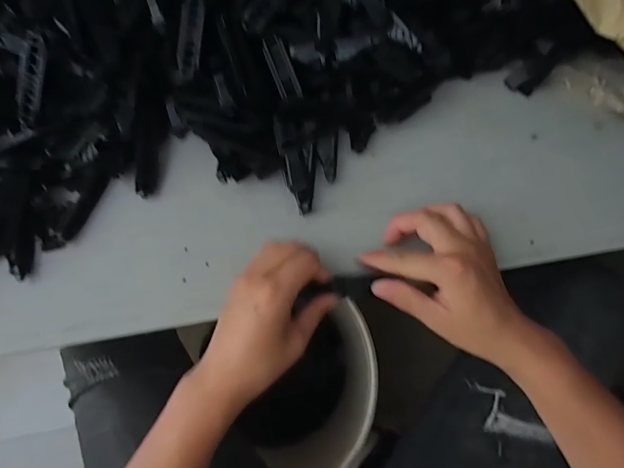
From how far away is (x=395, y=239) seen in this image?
0.357 m

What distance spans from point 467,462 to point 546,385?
15.9cm

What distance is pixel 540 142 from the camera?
40.4 centimetres

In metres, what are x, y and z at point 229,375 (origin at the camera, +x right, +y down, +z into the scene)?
(-0.057, 0.096, 0.292)

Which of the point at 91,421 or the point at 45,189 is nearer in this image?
the point at 45,189

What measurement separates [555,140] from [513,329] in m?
0.203

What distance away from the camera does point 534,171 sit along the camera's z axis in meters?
0.397

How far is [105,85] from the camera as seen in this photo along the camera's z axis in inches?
13.65

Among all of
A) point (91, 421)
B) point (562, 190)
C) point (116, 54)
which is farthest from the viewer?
point (91, 421)

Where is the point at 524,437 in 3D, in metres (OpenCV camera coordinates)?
(0.193, 0.185, 0.406)

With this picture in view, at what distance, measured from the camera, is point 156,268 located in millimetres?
366

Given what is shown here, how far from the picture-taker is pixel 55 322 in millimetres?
357

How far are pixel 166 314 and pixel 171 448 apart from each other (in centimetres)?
10.7

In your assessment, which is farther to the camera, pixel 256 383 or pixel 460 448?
pixel 460 448

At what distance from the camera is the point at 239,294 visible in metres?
0.308

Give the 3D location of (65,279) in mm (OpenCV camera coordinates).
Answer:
(-218, 39, 363)

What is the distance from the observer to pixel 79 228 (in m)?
0.368

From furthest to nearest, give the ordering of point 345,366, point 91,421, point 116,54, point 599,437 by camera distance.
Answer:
point 345,366 > point 91,421 > point 116,54 > point 599,437

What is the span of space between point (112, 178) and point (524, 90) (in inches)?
15.93

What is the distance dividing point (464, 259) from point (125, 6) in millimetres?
348

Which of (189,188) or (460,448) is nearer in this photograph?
(189,188)

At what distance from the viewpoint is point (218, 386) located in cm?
29.3

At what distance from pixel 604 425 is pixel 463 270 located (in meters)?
0.132
